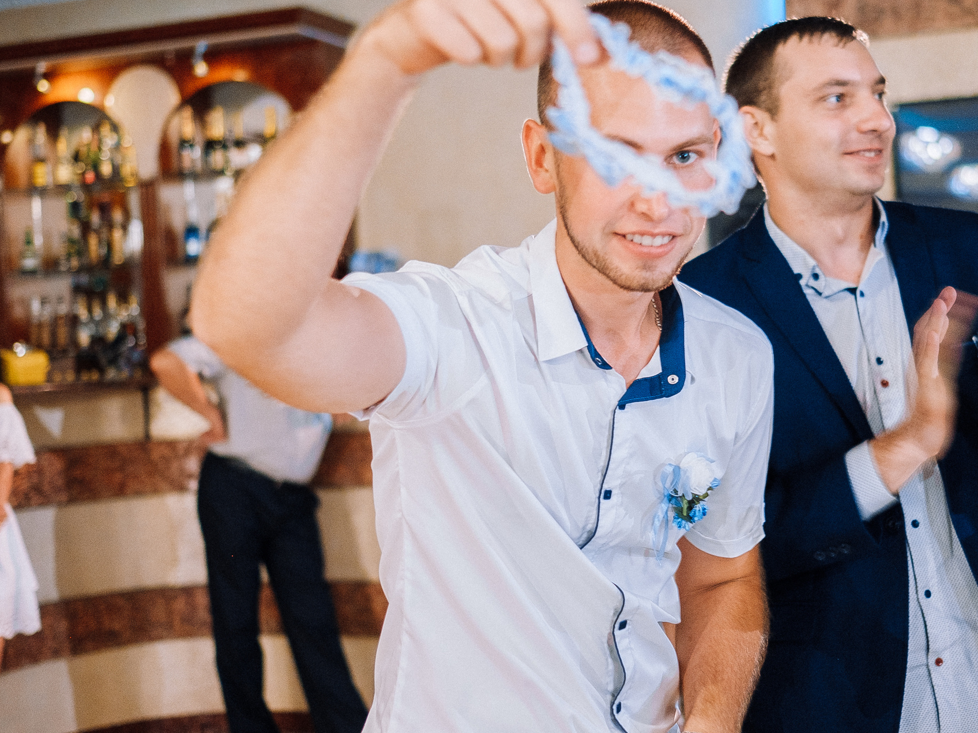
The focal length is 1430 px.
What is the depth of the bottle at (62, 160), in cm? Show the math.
Opposite edges: (61, 128), (64, 185)
True size ≈ 27.2 cm
Size in pixels = √((64 - 61)² + (185 - 128)²) = 57 px
Depth = focal length · true size / size in pixels = 1430 · 27.2 / 57 = 682.4 cm
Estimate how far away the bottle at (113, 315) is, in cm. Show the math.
Opposite edges: (113, 290), (110, 342)
True size ≈ 26.2 cm
Size in pixels = √((113 - 110)² + (342 - 290)²) = 52 px
Depth = focal length · true size / size in pixels = 1430 · 26.2 / 52 = 720.5 cm
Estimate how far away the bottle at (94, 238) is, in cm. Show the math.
Opposite edges: (94, 201), (96, 267)
True size ≈ 33.3 cm
Size in pixels = √((96 - 94)² + (267 - 201)²) = 66 px
Depth = focal length · true size / size in pixels = 1430 · 33.3 / 66 = 721.5 cm
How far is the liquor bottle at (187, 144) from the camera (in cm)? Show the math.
Opposite edges: (188, 106), (188, 175)
True size ≈ 32.3 cm
Size in pixels = 175 - 106 = 69 px
Depth = focal length · true size / size in pixels = 1430 · 32.3 / 69 = 669.4 cm
